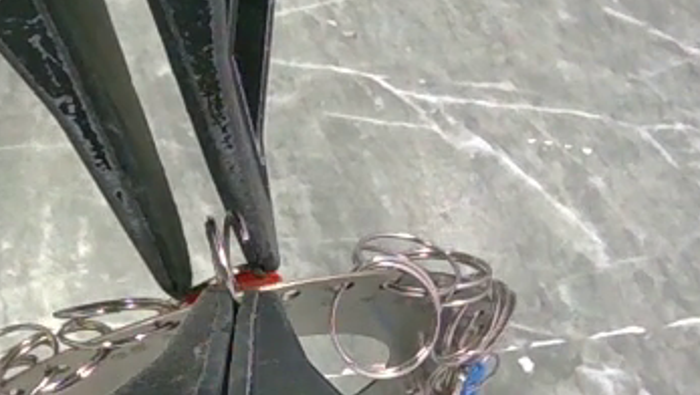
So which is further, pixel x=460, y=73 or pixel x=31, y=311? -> Pixel x=460, y=73 is more distant.
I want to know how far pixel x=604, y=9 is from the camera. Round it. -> 53 cm.
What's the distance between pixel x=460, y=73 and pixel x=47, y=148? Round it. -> About 23 cm apart.
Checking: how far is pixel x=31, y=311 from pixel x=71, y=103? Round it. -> It comes to 28 cm.
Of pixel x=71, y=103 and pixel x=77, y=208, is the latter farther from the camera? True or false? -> True
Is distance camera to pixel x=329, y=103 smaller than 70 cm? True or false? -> True
